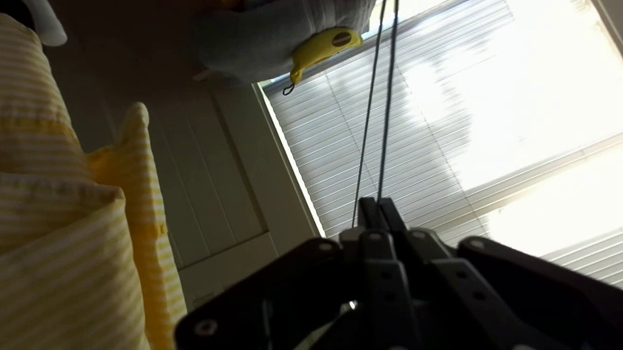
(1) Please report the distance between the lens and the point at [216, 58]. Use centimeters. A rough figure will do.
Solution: Depth: 76 cm.
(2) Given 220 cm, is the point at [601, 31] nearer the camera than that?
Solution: yes
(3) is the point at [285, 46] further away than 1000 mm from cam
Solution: no
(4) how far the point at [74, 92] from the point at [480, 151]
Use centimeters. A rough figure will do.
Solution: Looks like 116 cm.
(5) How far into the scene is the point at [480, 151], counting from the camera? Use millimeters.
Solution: Approximately 935 mm.
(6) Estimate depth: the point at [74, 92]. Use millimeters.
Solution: Depth: 1052 mm.
